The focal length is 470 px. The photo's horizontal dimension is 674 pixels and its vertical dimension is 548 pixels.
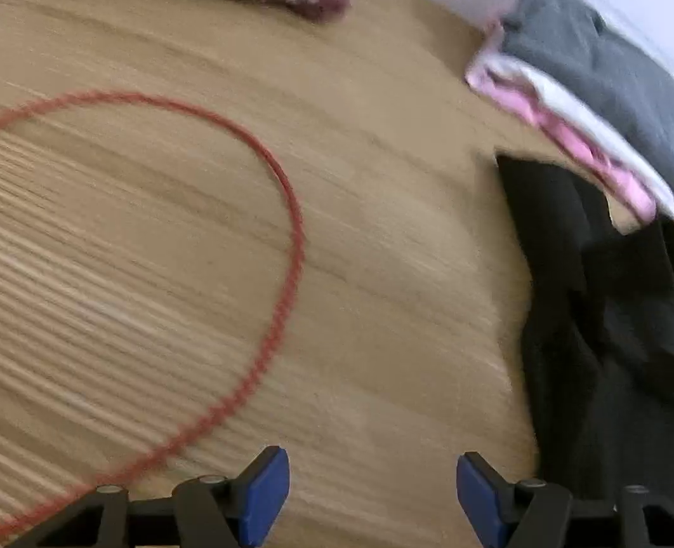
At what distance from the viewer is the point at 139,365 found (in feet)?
0.489

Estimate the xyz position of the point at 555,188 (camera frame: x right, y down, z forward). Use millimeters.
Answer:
(162, -68, 324)

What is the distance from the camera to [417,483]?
0.165m

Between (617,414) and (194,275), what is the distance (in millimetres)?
234

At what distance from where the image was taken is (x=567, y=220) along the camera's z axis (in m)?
0.305

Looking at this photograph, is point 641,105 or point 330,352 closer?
point 330,352

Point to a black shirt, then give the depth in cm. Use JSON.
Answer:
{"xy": [602, 390], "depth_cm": 22.5}

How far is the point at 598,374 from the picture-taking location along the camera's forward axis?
0.228 metres

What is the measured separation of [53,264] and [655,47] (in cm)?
78.8

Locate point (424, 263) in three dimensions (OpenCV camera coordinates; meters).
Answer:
(0.044, -0.006, 0.236)

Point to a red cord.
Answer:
[297, 229]

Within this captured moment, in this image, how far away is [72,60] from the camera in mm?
218

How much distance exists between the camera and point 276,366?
17.1 centimetres

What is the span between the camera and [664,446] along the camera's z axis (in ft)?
0.749

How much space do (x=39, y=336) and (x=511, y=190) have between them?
305 millimetres

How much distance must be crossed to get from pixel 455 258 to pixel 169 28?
23.7 centimetres

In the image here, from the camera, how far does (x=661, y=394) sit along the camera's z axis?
0.832 ft

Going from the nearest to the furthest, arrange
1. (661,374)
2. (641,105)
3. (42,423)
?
(42,423) → (661,374) → (641,105)
